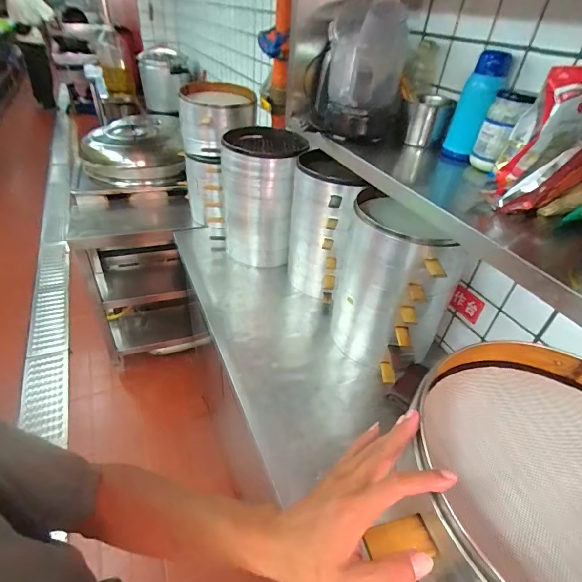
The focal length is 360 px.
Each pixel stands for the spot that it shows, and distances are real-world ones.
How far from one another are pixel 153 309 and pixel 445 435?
1801 mm

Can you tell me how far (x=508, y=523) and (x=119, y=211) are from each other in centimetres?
167.2

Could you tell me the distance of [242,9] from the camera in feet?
5.718

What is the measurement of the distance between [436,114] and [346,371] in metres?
0.666

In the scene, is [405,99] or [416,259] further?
[405,99]

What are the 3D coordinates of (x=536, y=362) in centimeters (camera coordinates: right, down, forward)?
(29.3, 8.5, 43.2)

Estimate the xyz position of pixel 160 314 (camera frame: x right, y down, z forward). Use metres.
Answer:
(-0.688, 0.125, 1.910)

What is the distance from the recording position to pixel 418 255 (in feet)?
2.534

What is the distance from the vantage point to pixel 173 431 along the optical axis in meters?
1.755

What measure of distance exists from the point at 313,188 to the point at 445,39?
1.466ft

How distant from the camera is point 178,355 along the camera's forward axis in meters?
1.953

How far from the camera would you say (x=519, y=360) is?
1.428 ft

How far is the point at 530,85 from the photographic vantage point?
70.9 cm

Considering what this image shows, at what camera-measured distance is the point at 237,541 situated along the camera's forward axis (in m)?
0.307

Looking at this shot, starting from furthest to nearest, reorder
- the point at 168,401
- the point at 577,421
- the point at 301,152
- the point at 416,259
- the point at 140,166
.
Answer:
the point at 168,401 → the point at 140,166 → the point at 301,152 → the point at 416,259 → the point at 577,421

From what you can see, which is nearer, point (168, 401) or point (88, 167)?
point (88, 167)

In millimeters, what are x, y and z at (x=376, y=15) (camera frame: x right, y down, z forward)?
(160, -516, 680)

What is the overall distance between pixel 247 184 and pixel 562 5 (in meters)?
0.818

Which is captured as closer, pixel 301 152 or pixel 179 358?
pixel 301 152

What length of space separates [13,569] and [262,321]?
923mm

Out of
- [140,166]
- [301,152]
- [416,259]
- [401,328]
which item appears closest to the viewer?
[416,259]

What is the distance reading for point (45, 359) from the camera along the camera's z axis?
1858 millimetres

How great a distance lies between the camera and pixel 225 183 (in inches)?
47.90
